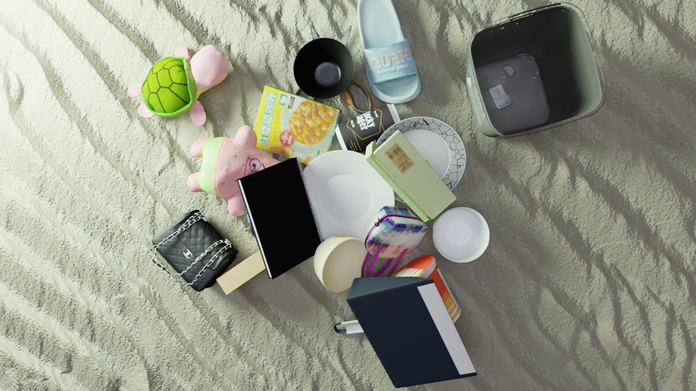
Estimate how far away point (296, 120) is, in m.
1.04
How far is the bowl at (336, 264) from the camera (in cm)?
102.9
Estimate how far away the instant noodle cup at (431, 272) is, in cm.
100.0
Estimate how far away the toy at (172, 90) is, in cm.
105.7
